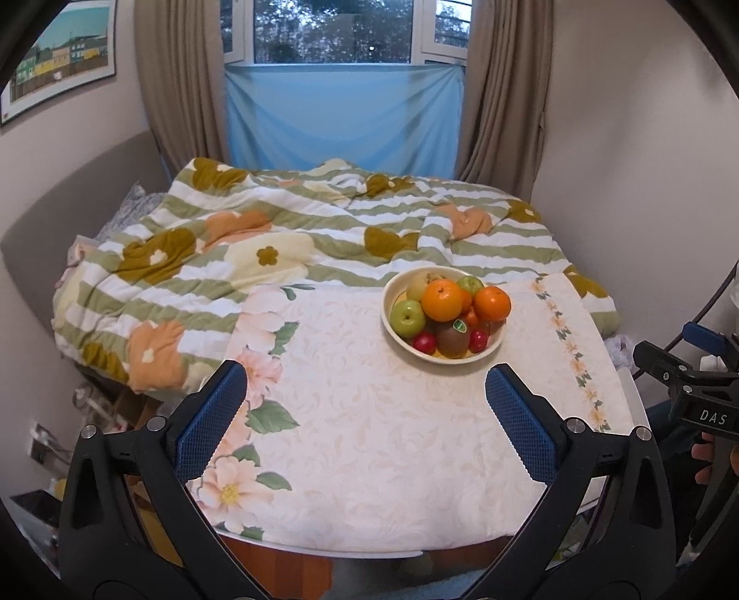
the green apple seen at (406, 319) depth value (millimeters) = 385
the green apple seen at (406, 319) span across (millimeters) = 48
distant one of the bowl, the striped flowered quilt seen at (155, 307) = striped flowered quilt
